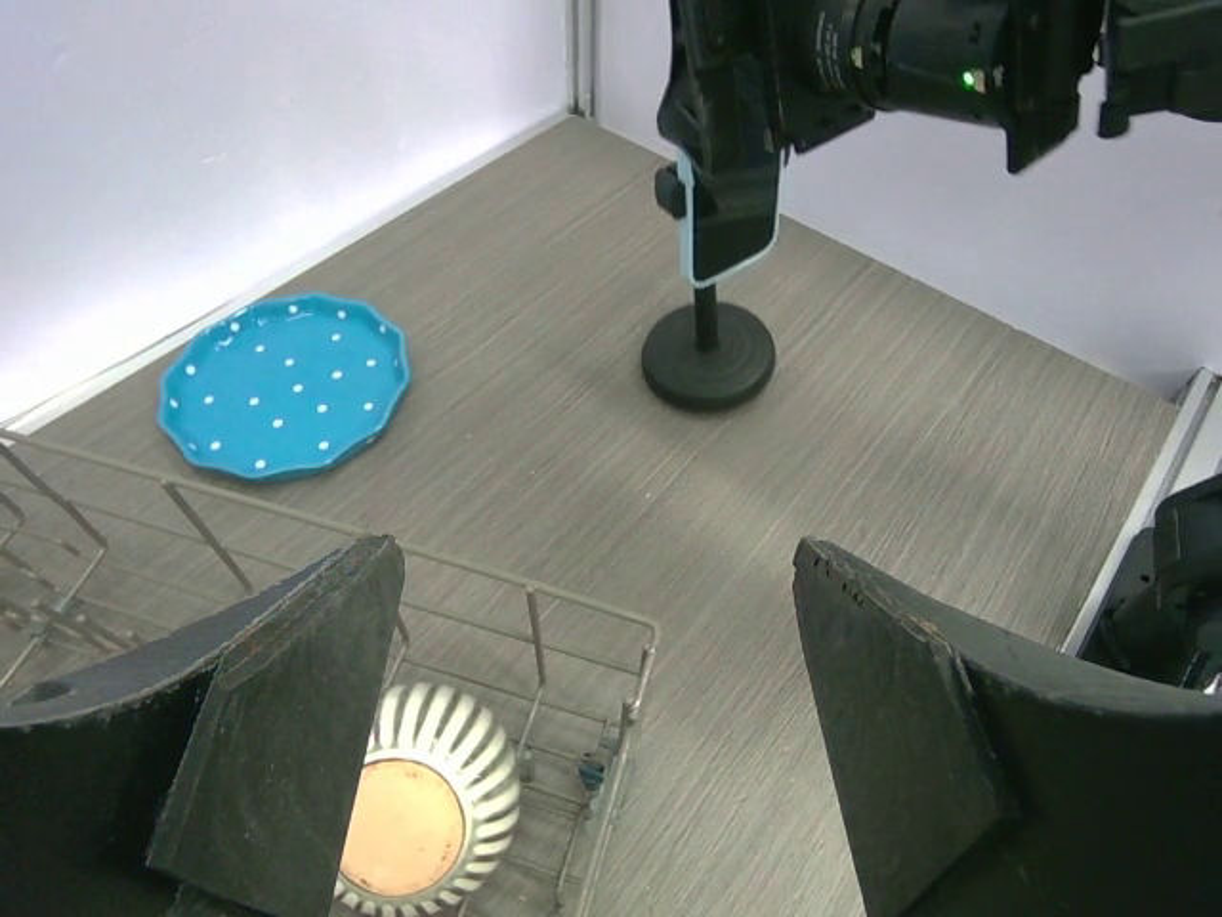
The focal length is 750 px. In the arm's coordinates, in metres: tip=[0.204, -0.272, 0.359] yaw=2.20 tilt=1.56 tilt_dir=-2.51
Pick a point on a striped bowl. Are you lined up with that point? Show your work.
Striped bowl: pixel (424, 803)
Spot straight below the gripper: (595, 879)
Offset right in the picture ~ -0.072 m
Offset up in the picture ~ 0.007 m
Picture right, in the arm's axes = (cos(yaw), sin(yaw)) = (cos(2.20), sin(2.20)) = (-0.589, 0.808)
Picture up, in the arm's axes = (-sin(yaw), cos(yaw)) = (-0.808, -0.589)
Move = offset right * picture right + offset up * picture up = -0.072 * (-0.589, 0.808) + 0.007 * (-0.808, -0.589) = (0.037, -0.062) m
Target = tip + move = (0.204, -0.272) + (0.037, -0.062) = (0.241, -0.334) m
Length of the move = sqrt(0.037**2 + (-0.062)**2) = 0.072 m
Lined up (within 0.02 m)? 0.072 >= 0.02, so no
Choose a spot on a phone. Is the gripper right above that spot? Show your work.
Phone: pixel (736, 211)
Spot straight below the gripper: (595, 879)
Offset right in the picture ~ 0.085 m
Offset up in the picture ~ 0.335 m
Picture right, in the arm's axes = (cos(yaw), sin(yaw)) = (cos(2.20), sin(2.20)) = (-0.589, 0.808)
Picture up, in the arm's axes = (-sin(yaw), cos(yaw)) = (-0.808, -0.589)
Move = offset right * picture right + offset up * picture up = 0.085 * (-0.589, 0.808) + 0.335 * (-0.808, -0.589) = (-0.321, -0.129) m
Target = tip + move = (0.204, -0.272) + (-0.321, -0.129) = (-0.117, -0.401) m
Length of the move = sqrt((-0.321)**2 + (-0.129)**2) = 0.346 m
Lined up (within 0.02 m)? 0.346 >= 0.02, so no
